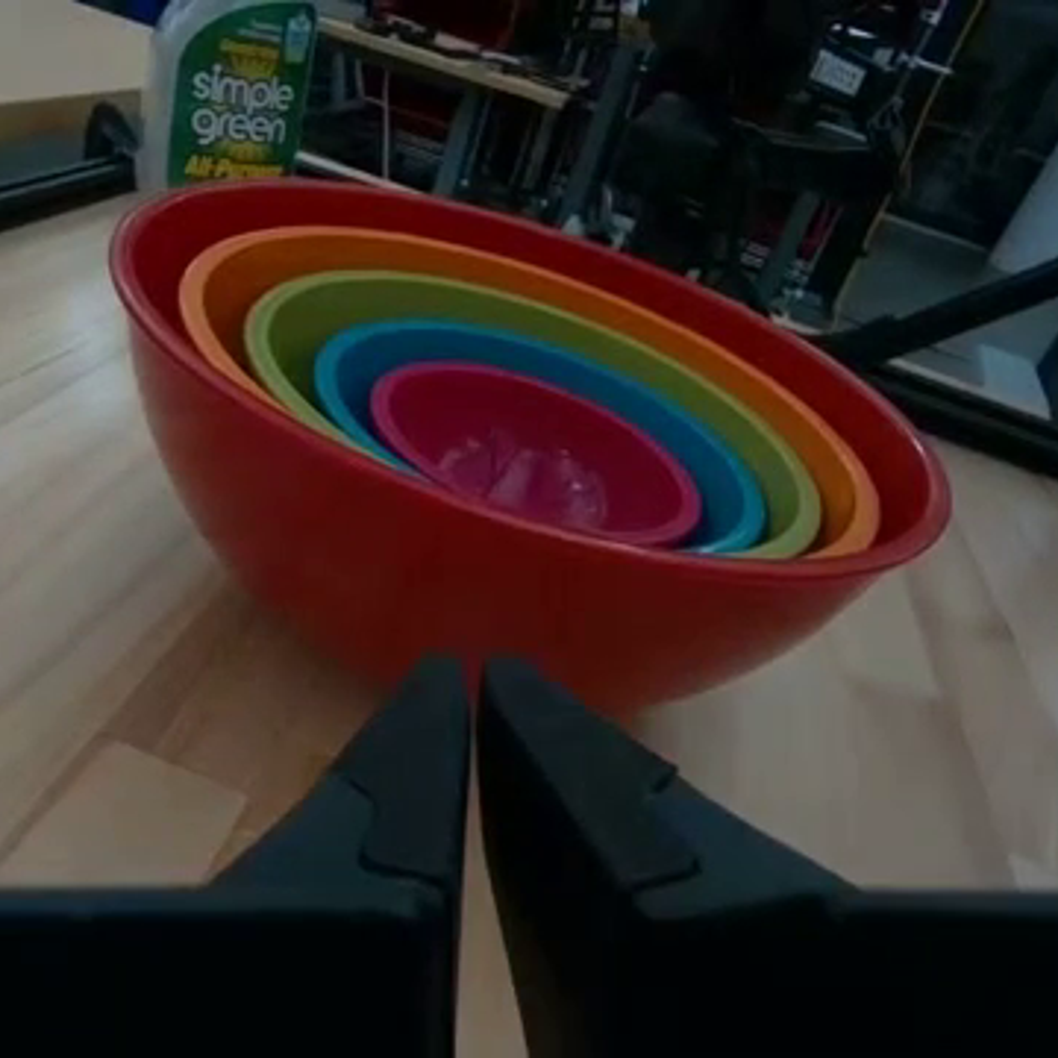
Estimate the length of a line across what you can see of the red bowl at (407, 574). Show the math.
Actual span: about 21.6 cm
Opposite edges: (145, 404), (946, 509)
Span in pixels = sqrt((946 - 145)^2 + (509 - 404)^2) = 808 px
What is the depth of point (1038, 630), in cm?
46.3
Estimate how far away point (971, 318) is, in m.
0.637
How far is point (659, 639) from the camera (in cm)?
22.0
